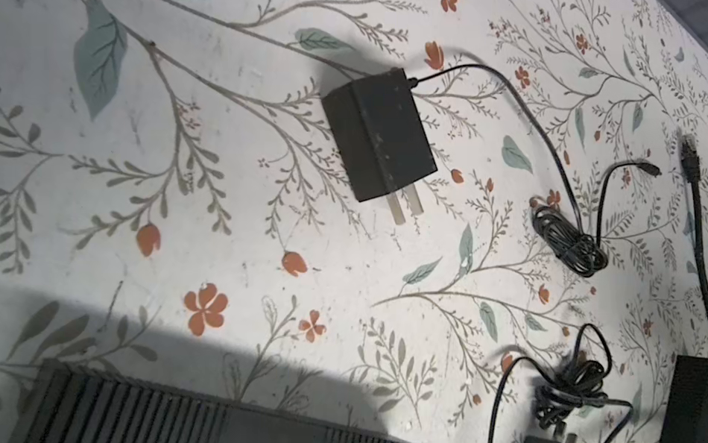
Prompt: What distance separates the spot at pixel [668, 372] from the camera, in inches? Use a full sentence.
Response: From the lens, the spot at pixel [668, 372] is about 15.3 in away.

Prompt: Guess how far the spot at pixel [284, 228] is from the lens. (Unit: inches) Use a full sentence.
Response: The distance between the lens and the spot at pixel [284, 228] is 8.6 in.

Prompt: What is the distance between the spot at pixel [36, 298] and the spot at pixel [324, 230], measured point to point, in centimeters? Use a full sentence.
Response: In the real scene, the spot at pixel [36, 298] and the spot at pixel [324, 230] are separated by 10.6 cm, point to point.

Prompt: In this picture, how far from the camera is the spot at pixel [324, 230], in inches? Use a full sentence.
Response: The spot at pixel [324, 230] has a depth from the camera of 9.0 in.

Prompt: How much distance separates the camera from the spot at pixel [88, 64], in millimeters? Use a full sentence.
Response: The spot at pixel [88, 64] is at a depth of 184 mm.

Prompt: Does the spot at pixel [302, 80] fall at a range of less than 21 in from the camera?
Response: yes

